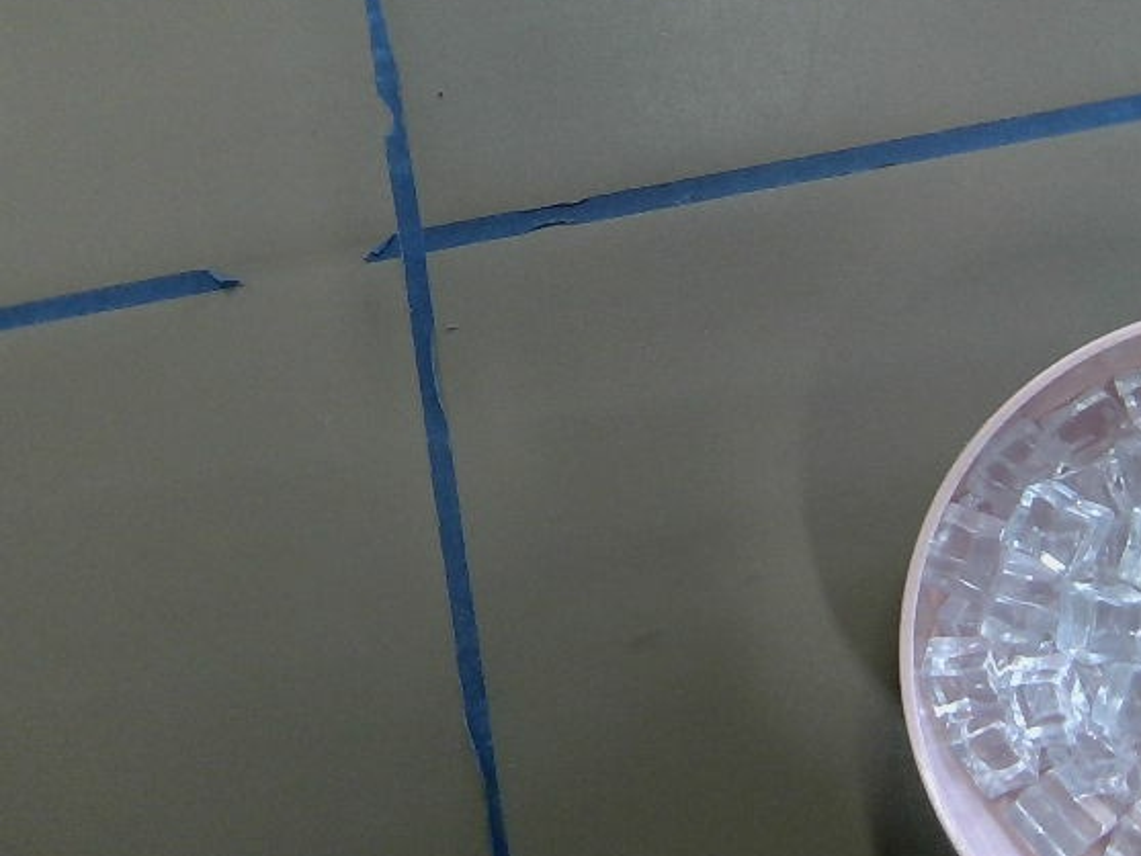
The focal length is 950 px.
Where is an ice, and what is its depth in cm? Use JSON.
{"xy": [1058, 824], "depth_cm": 30.4}
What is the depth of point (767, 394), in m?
0.370
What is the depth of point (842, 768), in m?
0.360
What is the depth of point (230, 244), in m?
0.391
